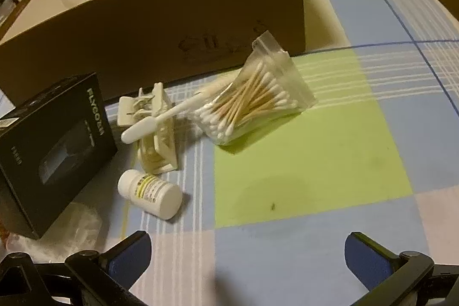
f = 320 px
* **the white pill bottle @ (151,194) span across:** 2.8 cm
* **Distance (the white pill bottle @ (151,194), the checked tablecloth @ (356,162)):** 15.6 cm
